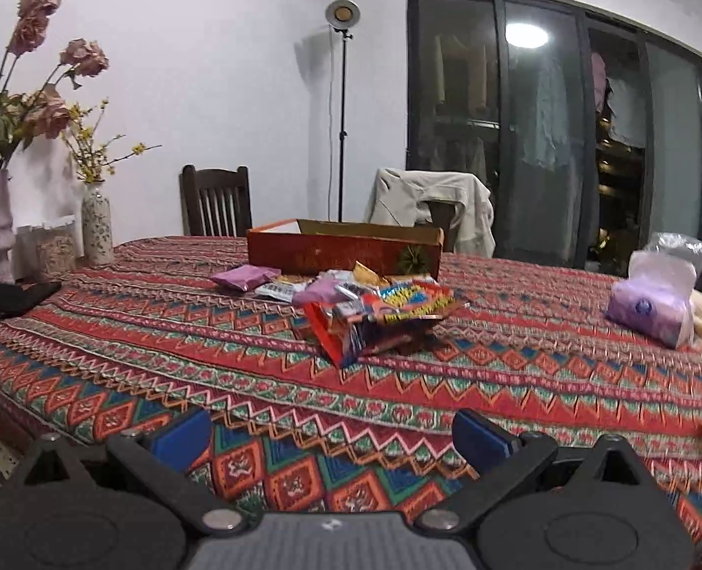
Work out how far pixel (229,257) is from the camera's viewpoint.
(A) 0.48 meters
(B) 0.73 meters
B
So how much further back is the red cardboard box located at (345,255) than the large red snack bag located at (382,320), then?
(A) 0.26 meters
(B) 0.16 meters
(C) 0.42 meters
A
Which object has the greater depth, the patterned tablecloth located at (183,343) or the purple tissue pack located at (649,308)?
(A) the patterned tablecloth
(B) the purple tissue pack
B
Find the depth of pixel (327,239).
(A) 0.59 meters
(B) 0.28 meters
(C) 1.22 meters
A
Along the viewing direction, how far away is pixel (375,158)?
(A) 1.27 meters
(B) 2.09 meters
B
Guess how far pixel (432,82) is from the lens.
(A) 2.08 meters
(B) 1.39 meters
A
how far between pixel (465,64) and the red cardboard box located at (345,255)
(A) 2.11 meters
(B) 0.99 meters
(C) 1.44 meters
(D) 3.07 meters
A
